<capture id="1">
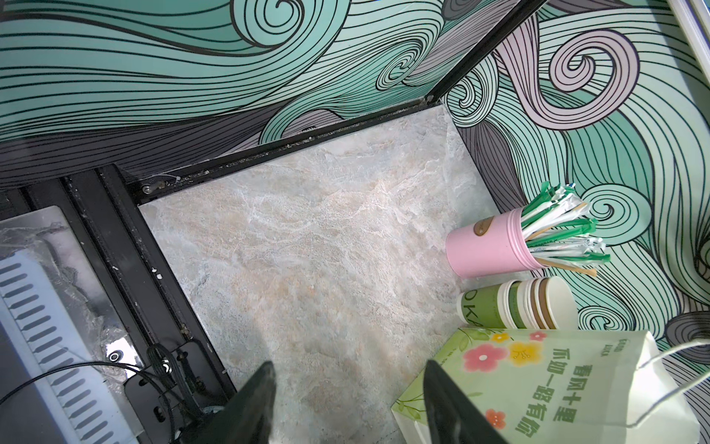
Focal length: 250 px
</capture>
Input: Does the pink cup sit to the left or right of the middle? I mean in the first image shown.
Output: Right.
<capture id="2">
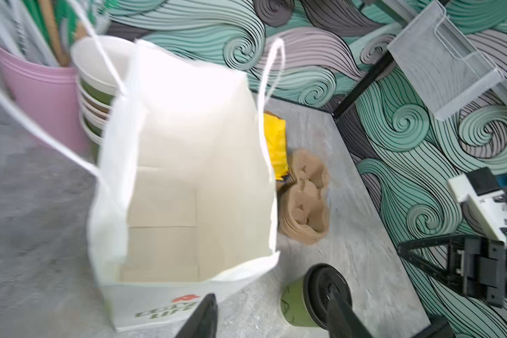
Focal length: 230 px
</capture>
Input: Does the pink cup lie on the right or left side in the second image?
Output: Left.
